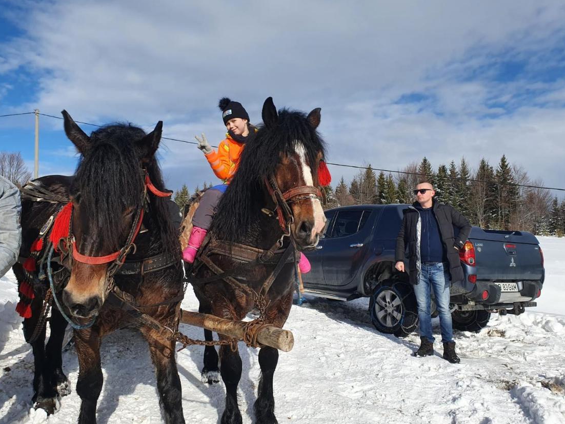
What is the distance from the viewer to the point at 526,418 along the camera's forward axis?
348cm

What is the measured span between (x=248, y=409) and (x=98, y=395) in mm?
1461

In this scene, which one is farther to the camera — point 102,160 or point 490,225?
point 490,225

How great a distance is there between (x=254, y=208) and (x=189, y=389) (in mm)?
2212

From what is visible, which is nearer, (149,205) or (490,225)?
(149,205)

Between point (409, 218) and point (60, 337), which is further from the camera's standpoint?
point (409, 218)

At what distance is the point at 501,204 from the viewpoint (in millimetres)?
45022

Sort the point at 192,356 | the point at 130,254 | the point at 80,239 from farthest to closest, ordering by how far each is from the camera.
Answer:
the point at 192,356, the point at 130,254, the point at 80,239

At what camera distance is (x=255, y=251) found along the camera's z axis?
10.7 ft

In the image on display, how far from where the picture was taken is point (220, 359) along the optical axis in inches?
132

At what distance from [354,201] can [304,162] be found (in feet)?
173

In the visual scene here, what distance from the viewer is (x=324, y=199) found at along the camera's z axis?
10.2ft

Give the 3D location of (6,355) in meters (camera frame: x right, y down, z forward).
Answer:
(-3.17, 1.65, 4.73)

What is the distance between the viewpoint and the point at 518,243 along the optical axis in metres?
6.23

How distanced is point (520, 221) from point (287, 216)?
154 feet

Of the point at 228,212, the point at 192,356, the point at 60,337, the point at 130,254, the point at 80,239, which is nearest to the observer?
the point at 80,239

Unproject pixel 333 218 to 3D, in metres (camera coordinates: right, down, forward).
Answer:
(1.05, 0.14, 8.38)

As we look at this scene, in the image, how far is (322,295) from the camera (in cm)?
799

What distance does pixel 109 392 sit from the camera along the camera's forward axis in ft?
13.1

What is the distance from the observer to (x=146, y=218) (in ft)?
8.82

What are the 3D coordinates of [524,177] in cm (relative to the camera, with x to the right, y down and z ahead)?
(2923, -416, 4844)

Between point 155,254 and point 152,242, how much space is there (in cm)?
8

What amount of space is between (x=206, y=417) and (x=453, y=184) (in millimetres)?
50207
